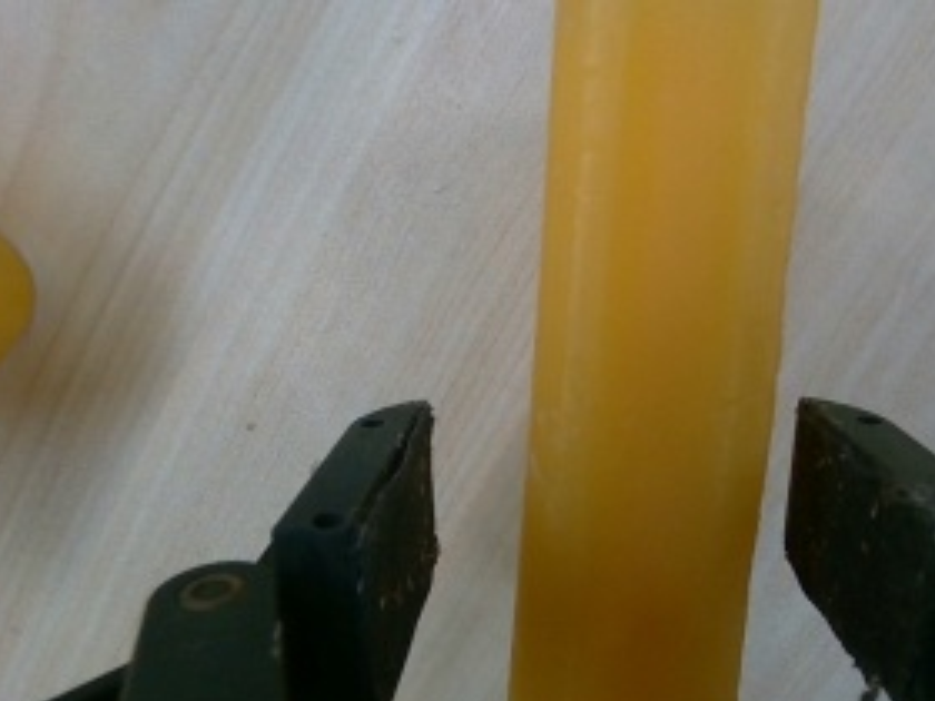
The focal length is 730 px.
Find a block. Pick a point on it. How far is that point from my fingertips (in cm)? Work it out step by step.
Where the fingertips would meet: at (620, 442), depth ≈ 11.2 cm
Block: at (662, 402), depth ≈ 8.2 cm
Ahead = object depth − fingertip depth = 8.2 − 11.2 = -3.0 cm
Right of the fingertips ≈ 0.2 cm
Down from the fingertips ≈ -0.6 cm
Straight-line distance = √(ahead² + right² + down²) = √((-3.0)² + 0.2² + (-0.6)²) = 3.1 cm
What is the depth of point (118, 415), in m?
0.16
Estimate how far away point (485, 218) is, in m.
0.15
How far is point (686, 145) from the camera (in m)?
0.08
